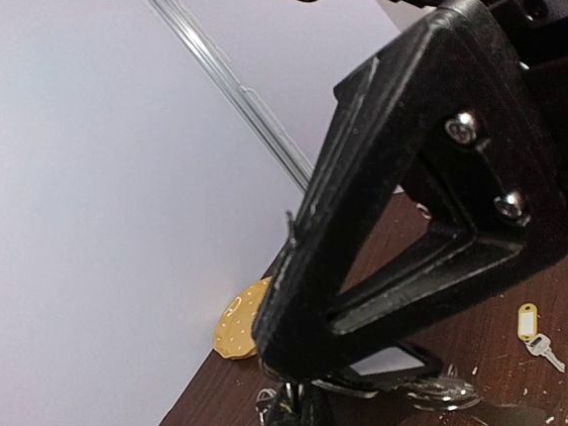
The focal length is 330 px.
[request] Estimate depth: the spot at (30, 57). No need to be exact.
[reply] 49 centimeters.
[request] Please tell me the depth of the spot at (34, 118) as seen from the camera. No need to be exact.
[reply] 50 centimeters.
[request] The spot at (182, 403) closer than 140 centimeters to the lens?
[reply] Yes.
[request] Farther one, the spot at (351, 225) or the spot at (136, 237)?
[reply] The spot at (136, 237).
